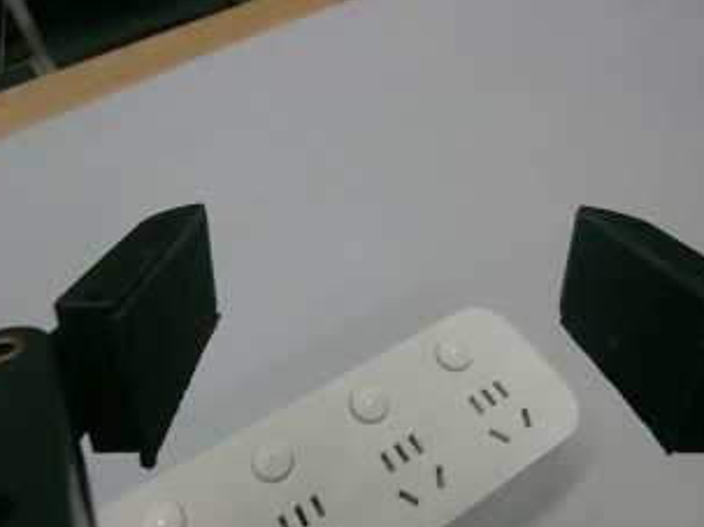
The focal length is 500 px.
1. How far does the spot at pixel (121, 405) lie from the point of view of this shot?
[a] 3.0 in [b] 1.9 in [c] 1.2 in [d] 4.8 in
[a] 3.0 in
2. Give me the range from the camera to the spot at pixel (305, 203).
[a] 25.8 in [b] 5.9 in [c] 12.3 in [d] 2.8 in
[c] 12.3 in
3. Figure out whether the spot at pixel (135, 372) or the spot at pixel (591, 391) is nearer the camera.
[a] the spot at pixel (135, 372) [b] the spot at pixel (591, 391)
[a] the spot at pixel (135, 372)
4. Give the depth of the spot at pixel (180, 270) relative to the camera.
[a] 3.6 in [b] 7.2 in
[a] 3.6 in
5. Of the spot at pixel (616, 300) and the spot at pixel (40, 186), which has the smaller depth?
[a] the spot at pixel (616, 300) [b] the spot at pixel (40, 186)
[a] the spot at pixel (616, 300)
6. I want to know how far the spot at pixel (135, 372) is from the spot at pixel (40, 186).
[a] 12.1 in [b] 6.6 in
[a] 12.1 in
